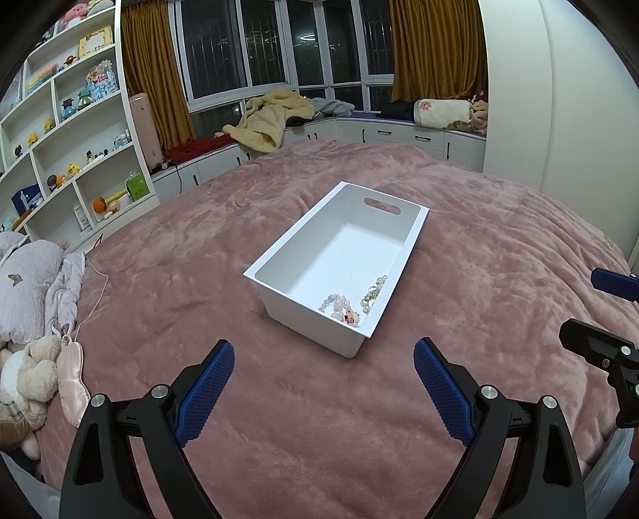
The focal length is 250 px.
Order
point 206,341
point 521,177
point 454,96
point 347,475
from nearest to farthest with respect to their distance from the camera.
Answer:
point 347,475 → point 206,341 → point 521,177 → point 454,96

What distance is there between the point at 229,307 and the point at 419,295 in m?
0.327

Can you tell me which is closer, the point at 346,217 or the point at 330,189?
the point at 346,217

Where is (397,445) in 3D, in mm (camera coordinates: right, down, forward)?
(93, 208, 235)

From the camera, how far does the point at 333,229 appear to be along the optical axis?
1.644 feet

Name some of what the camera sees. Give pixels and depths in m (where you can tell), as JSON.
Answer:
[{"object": "white rectangular bin", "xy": [307, 319], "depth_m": 0.311}, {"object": "window seat", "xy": [319, 127]}]

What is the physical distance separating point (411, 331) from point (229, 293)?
1.033ft

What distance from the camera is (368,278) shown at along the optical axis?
1.440 feet

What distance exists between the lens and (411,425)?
25.1 cm

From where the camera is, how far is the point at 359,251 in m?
0.488

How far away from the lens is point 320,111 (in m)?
1.962

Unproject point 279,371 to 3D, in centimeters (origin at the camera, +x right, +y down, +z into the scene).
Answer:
(-5.9, 13.5, 32.3)

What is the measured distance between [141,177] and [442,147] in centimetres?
196.4

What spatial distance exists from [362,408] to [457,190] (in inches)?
27.42

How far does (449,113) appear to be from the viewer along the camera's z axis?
1.289m

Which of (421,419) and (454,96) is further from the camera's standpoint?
(454,96)

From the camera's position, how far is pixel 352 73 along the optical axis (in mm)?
2168

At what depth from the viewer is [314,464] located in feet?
0.756
